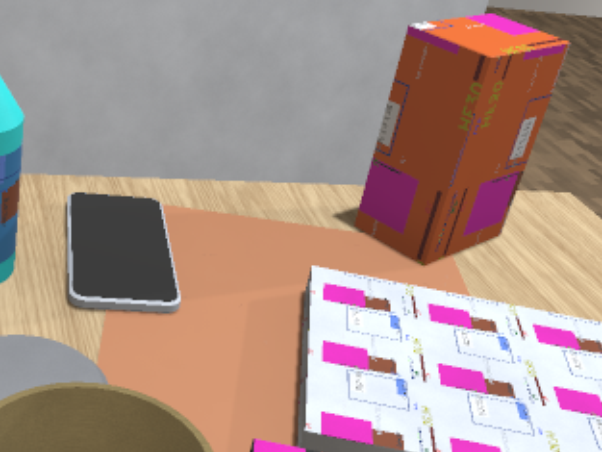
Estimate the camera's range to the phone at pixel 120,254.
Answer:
60.6 cm
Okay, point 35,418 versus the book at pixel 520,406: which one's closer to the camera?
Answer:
point 35,418
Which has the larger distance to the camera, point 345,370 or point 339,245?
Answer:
point 339,245
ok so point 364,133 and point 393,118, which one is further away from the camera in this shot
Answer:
point 364,133
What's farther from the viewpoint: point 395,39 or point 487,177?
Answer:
point 395,39
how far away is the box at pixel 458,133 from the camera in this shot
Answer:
65.5 cm
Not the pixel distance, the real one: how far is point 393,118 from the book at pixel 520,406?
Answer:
24.2 cm
